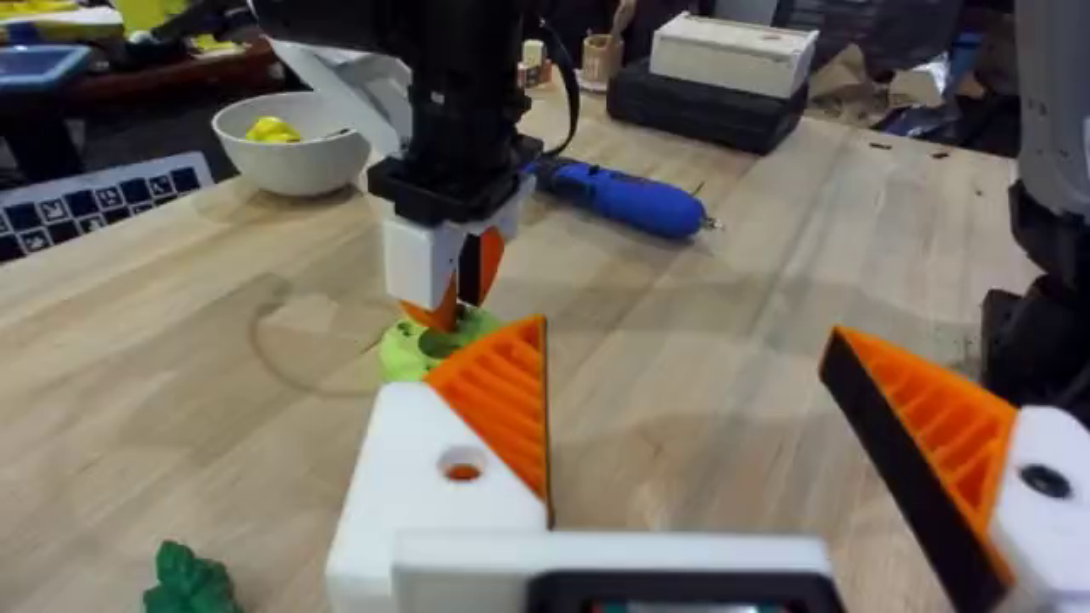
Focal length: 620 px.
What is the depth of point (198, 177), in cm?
145.4
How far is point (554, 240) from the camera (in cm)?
57.6
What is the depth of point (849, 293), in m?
0.52
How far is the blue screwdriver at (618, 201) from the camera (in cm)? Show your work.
Actual size ~ 4.5 cm
Edges: (612, 220), (627, 175)
Apparent size = sqrt((627 - 612)**2 + (220 - 175)**2) = 47 px
Distance = focal length * actual size / apparent size = 620 * 4.5 / 47 = 59.4 cm
